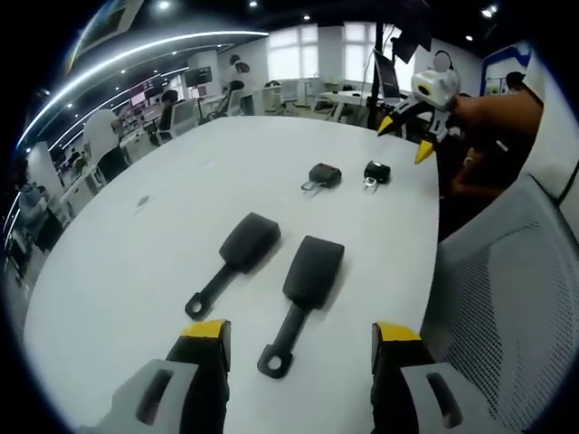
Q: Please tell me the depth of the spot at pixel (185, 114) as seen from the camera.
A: 154.7 centimeters.
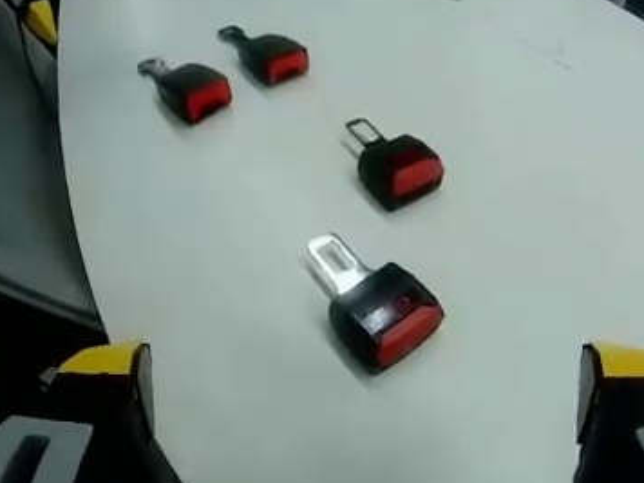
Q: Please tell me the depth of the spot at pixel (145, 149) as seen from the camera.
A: 32.2 centimeters.
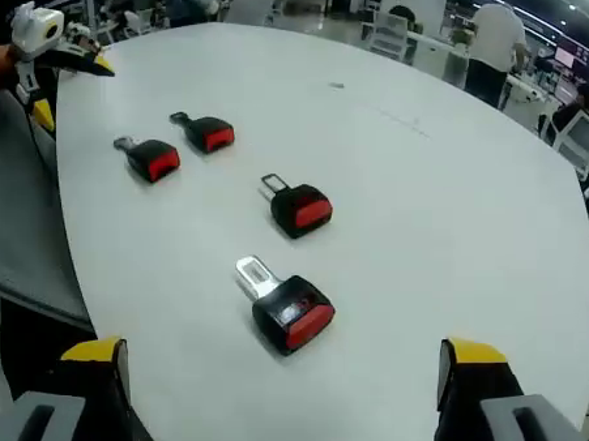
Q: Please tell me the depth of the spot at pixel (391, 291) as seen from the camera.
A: 25.8 centimeters.
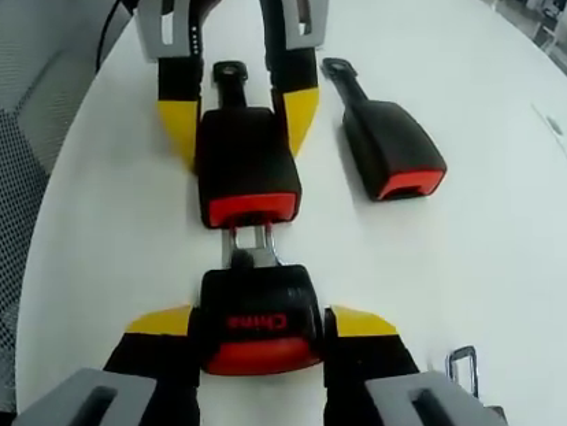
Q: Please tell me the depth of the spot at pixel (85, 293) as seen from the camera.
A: 12.4 centimeters.
